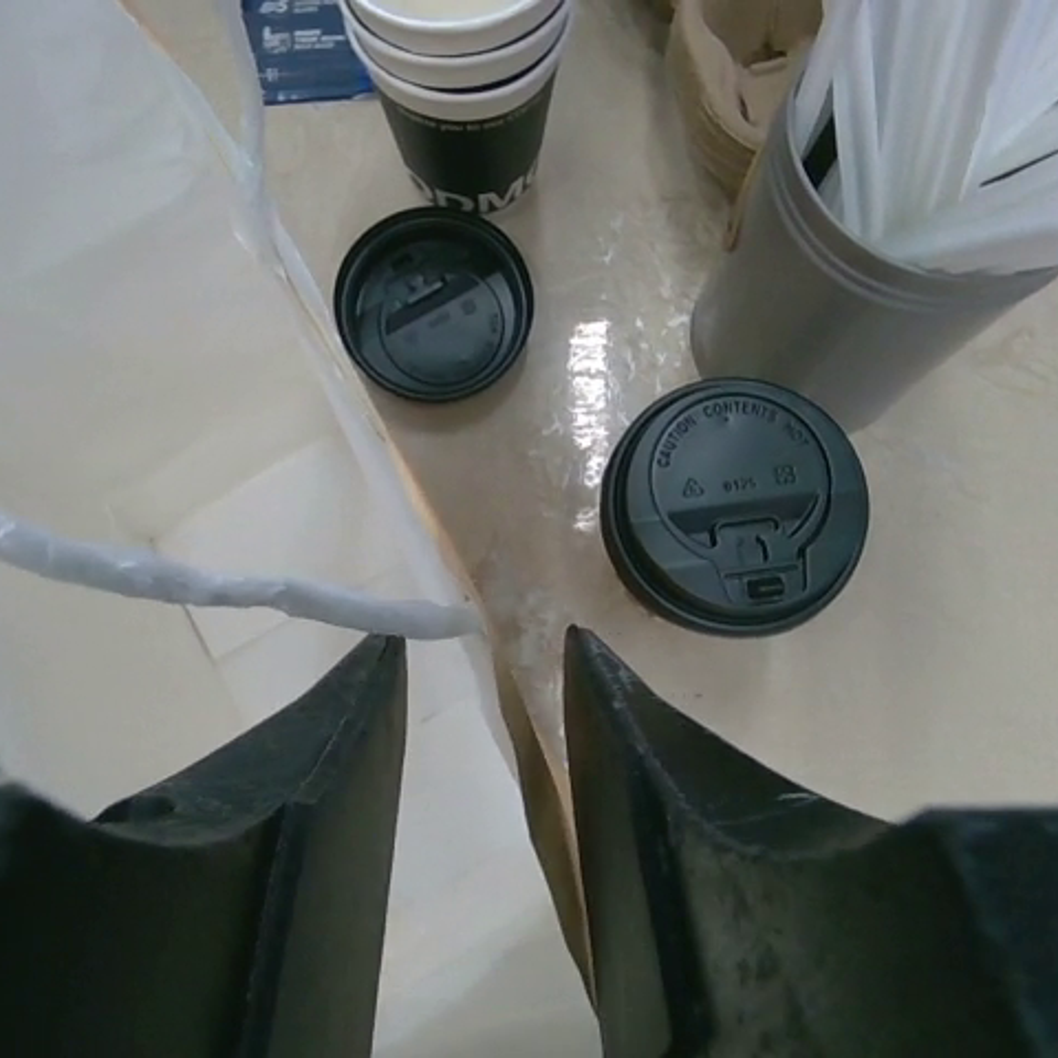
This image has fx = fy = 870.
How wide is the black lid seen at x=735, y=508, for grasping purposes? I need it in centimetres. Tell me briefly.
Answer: Side to side, the width of the black lid seen at x=735, y=508 is about 8.6 cm.
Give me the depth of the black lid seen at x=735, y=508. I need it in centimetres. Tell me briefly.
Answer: The distance from the camera to the black lid seen at x=735, y=508 is 28.6 cm.
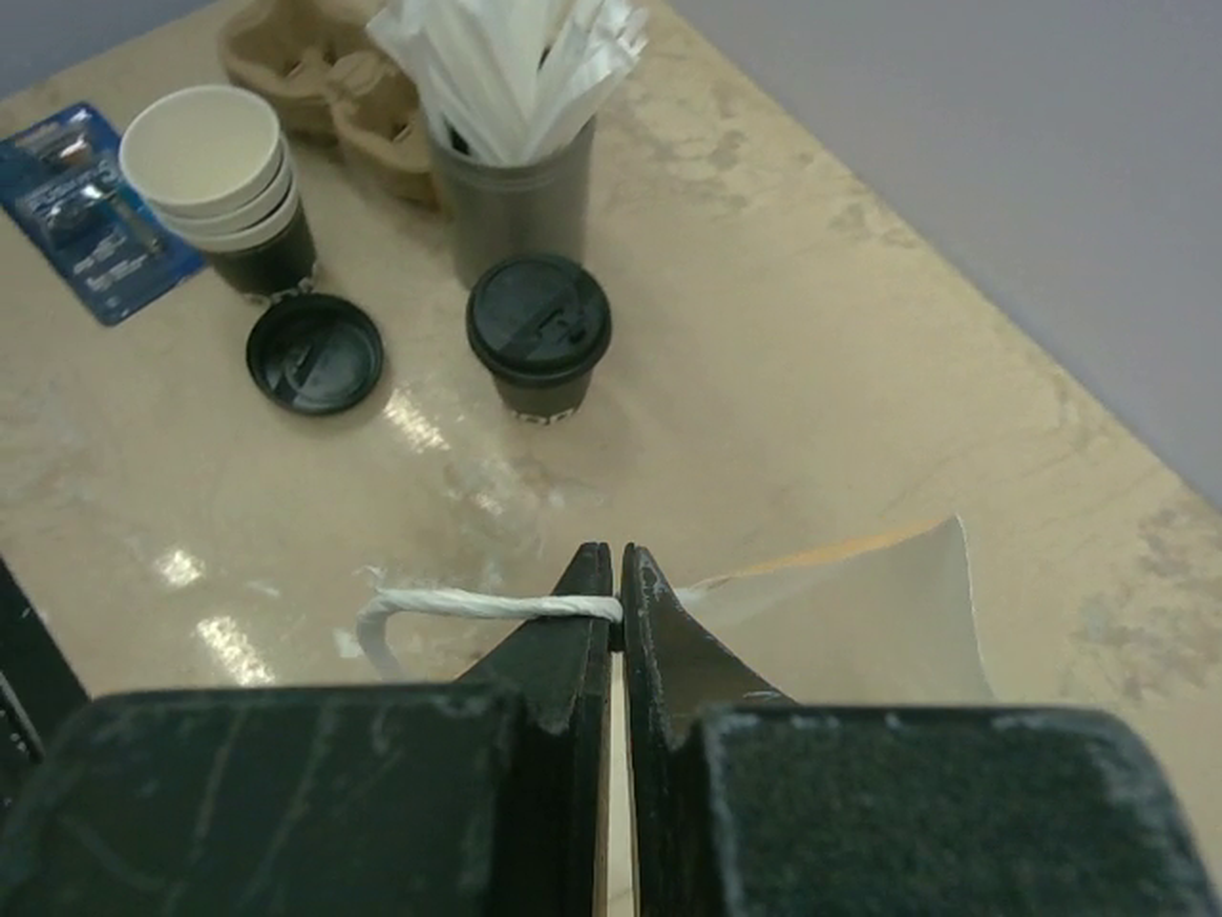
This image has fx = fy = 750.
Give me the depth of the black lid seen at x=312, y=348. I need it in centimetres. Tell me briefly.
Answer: The distance from the camera to the black lid seen at x=312, y=348 is 54.5 cm.
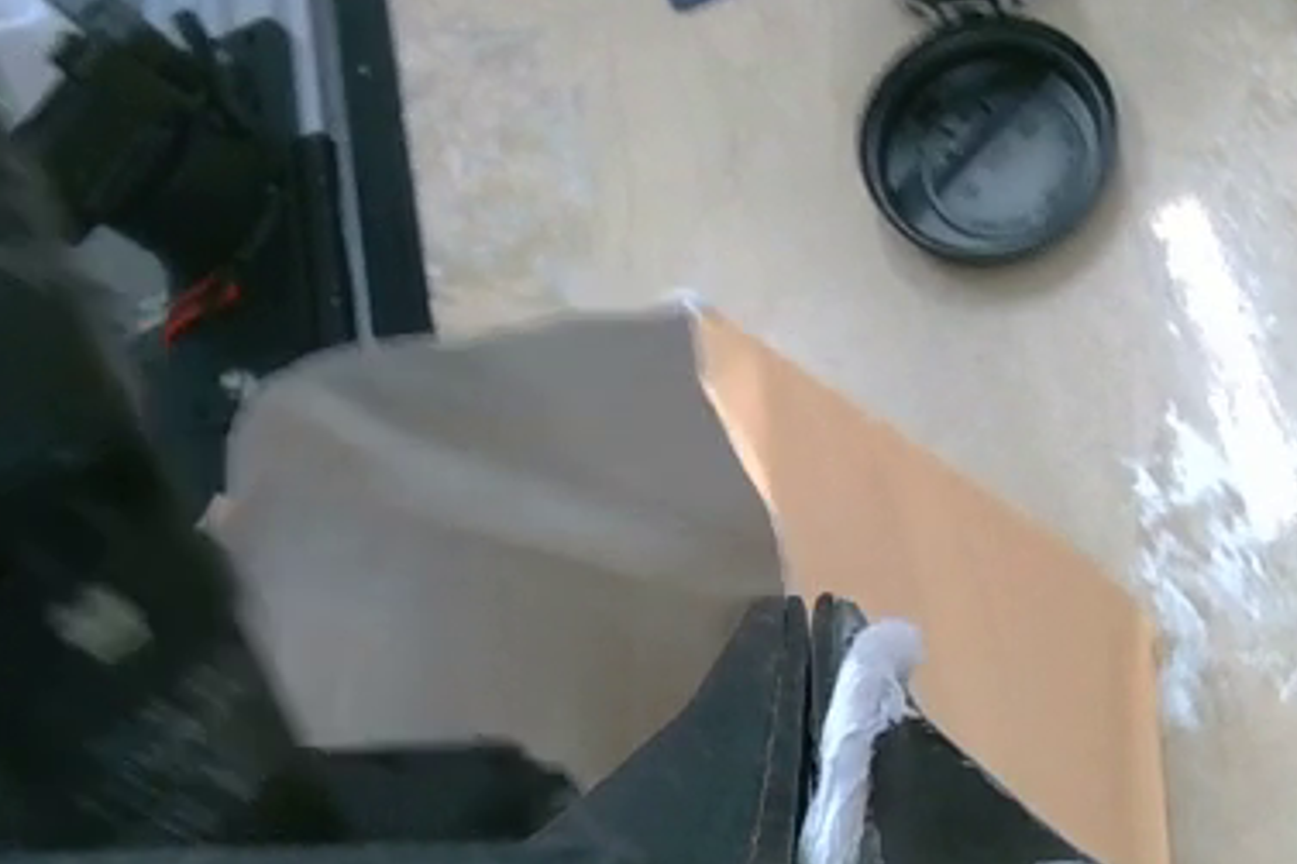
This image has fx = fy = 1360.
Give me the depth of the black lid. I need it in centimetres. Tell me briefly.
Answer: The distance from the camera to the black lid is 49.5 cm.
